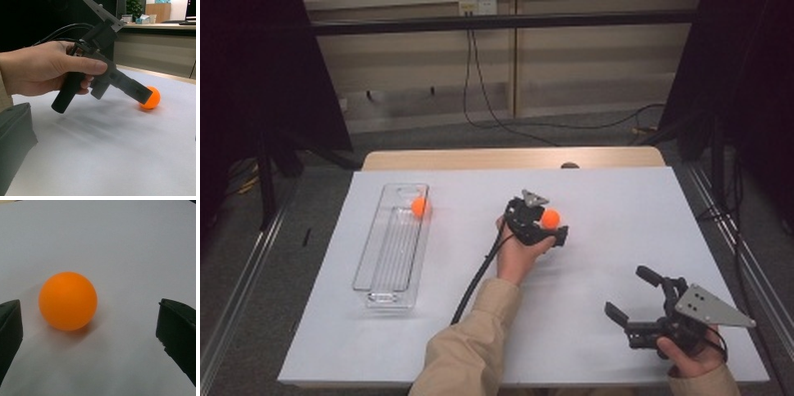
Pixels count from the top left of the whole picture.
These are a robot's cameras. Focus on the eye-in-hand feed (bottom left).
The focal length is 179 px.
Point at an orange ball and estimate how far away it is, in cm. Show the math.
Pixel: (68, 301)
Endpoints: (38, 301), (97, 301)
Span in the image = 97 - 38 = 59 px
Real span ~ 3.7 cm
Distance = focal length * real span / span in the image = 179 * 3.7 / 59 = 11.2 cm
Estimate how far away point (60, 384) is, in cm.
10.9
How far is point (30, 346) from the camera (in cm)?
12.0
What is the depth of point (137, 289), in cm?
16.6
